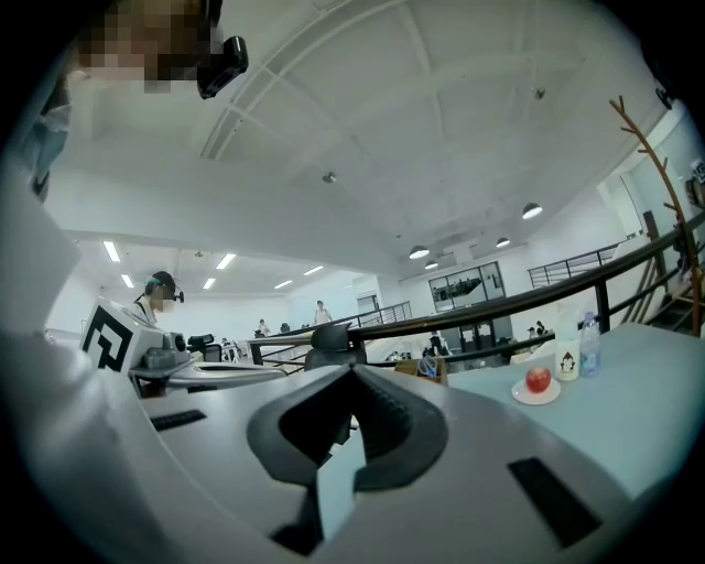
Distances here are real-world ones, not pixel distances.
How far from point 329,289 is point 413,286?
3218mm

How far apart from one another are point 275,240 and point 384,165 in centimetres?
228.5

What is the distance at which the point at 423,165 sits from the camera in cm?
259.4

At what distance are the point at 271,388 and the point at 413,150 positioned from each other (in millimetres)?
3381

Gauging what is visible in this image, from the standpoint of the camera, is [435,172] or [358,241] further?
[358,241]

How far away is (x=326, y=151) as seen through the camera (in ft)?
6.945

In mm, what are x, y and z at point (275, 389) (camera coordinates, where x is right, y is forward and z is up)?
(-37, 65, -49)

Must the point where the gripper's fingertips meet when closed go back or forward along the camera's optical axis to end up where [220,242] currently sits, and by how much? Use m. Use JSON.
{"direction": "forward", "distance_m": 1.723}

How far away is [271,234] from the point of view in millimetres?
2428

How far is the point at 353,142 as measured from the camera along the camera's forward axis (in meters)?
2.058

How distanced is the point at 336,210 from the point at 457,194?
2933mm

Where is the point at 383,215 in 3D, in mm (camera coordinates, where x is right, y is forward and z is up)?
(708, 3760, 1636)

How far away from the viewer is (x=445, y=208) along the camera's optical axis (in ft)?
12.426

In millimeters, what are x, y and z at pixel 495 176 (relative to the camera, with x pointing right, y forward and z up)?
(3204, 2690, 2434)

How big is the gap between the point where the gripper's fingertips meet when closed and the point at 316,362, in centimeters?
96.7

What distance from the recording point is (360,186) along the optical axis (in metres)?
2.896

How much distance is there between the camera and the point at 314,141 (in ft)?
6.326

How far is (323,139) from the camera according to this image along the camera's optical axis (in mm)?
1926

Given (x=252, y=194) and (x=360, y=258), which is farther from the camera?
(x=360, y=258)

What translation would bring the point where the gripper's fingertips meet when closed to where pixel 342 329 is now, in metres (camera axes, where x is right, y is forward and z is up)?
(-0.059, 0.759, -0.196)

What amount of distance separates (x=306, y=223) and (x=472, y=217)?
15.333 feet

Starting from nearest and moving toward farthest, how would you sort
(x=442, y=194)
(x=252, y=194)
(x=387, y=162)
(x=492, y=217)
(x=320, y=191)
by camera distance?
(x=252, y=194), (x=387, y=162), (x=320, y=191), (x=442, y=194), (x=492, y=217)

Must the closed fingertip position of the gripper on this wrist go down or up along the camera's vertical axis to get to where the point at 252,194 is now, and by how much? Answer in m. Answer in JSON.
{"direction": "up", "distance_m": 1.434}

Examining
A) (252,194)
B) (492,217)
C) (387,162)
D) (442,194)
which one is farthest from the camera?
(492,217)

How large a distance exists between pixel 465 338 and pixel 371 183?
6.661m

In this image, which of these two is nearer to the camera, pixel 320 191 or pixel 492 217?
pixel 320 191

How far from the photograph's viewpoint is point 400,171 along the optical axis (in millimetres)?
2685
